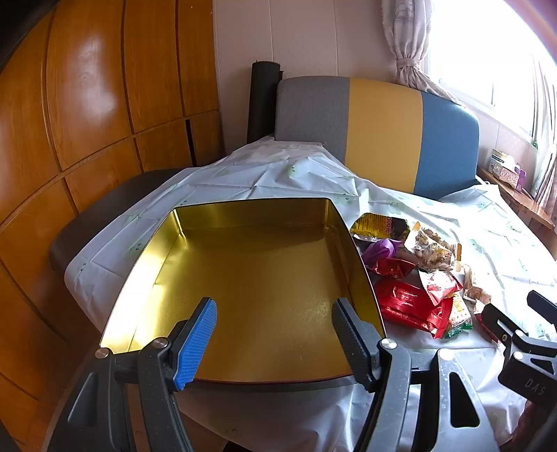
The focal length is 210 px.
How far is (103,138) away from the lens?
570mm

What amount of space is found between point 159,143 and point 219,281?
959 millimetres

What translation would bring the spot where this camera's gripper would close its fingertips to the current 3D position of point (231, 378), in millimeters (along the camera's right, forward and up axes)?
(-41, 45, -98)

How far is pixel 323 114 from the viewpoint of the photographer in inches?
34.97

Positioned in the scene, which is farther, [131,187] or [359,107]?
[359,107]

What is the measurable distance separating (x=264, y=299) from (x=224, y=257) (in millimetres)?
99

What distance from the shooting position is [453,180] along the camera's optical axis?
0.76 meters

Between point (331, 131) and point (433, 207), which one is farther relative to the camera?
point (331, 131)

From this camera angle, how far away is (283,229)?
1.167 feet

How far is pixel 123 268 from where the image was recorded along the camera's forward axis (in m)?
0.30

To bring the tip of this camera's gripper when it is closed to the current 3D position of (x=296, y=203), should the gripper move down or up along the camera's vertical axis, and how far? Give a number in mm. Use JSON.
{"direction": "up", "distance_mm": 98}

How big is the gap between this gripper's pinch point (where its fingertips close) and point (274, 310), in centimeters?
11.6

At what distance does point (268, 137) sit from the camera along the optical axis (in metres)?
1.04

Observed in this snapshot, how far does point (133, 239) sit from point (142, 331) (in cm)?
23.3

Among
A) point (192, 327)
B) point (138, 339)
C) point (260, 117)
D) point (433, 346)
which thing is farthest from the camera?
point (260, 117)

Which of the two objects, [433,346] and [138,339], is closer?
[433,346]

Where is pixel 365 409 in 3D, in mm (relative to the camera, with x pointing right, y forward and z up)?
(86, 141, -156)

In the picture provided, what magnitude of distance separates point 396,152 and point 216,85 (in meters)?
1.22

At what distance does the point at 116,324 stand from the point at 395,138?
44.80 inches

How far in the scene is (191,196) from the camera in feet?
1.61

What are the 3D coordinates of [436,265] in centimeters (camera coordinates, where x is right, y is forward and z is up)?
(22.8, 23.7, -3.2)

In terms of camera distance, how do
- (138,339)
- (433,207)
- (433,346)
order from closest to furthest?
(433,346) → (138,339) → (433,207)

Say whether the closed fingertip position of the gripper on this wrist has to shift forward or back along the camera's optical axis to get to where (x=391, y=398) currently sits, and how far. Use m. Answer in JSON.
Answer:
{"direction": "back", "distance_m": 0.085}

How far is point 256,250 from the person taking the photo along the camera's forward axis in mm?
320

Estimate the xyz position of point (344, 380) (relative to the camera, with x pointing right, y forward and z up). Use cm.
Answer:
(6.9, 16.7, -13.3)

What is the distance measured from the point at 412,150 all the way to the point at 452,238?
70.0cm

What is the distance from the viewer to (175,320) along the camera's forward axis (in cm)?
22.8
